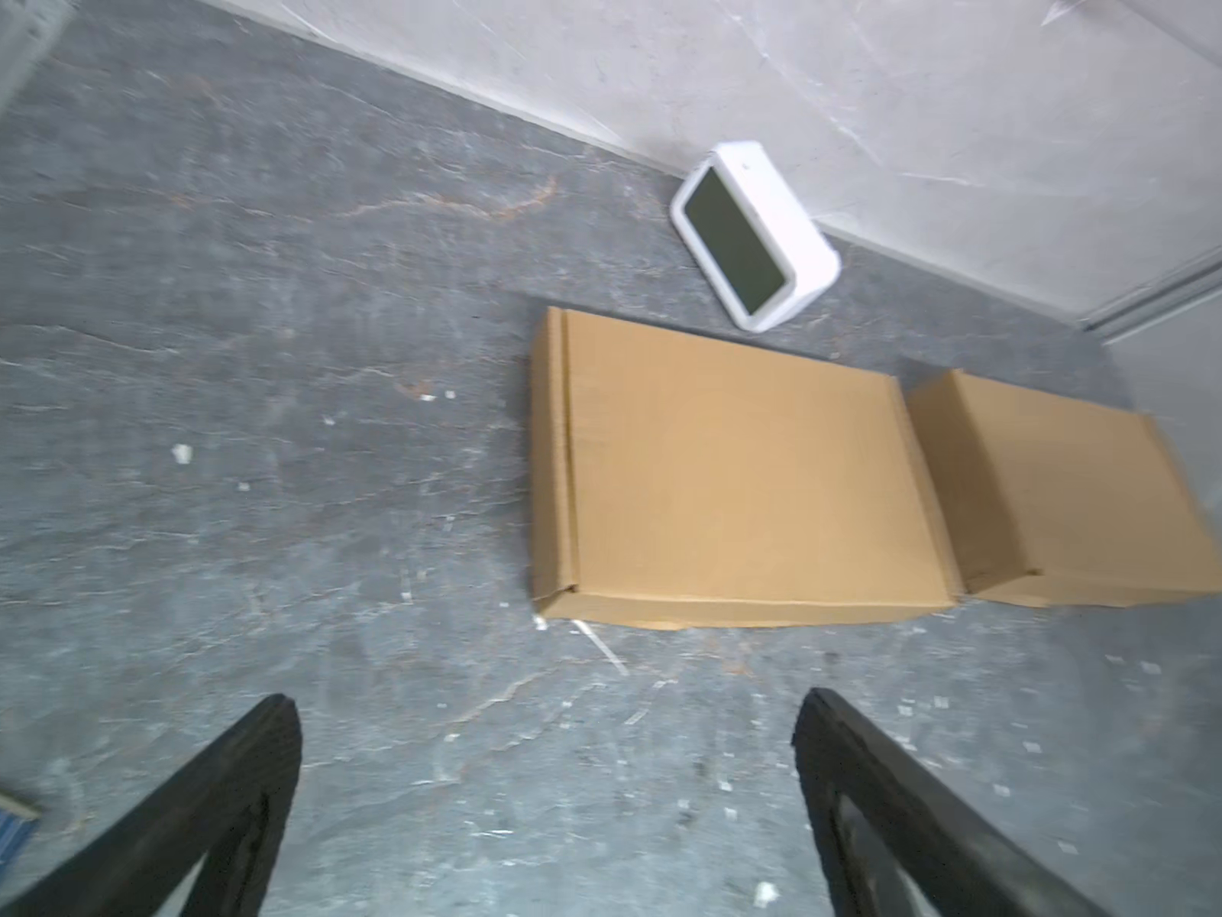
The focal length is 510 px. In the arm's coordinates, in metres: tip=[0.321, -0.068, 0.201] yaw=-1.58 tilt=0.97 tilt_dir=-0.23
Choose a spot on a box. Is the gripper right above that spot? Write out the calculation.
Box: pixel (731, 488)
Spot straight below the gripper: (426, 721)
Offset right in the image ≈ 0.164 m
Offset up in the image ≈ 0.115 m
Image right, in the arm's axes = (cos(yaw), sin(yaw)) = (cos(-1.58), sin(-1.58)) = (-0.009, -1.000)
Image up, in the arm's axes = (-sin(yaw), cos(yaw)) = (1.000, -0.009)
Move = offset right × image right + offset up × image up = 0.164 × (-0.009, -1.000) + 0.115 × (1.000, -0.009) = (0.114, -0.165) m
Goal = tip + move = (0.321, -0.068) + (0.114, -0.165) = (0.435, -0.233) m
Distance to move = √(0.114² + (-0.165)²) = 0.201 m
Lined up (within 0.02 m)? 0.201 ≥ 0.02, so no
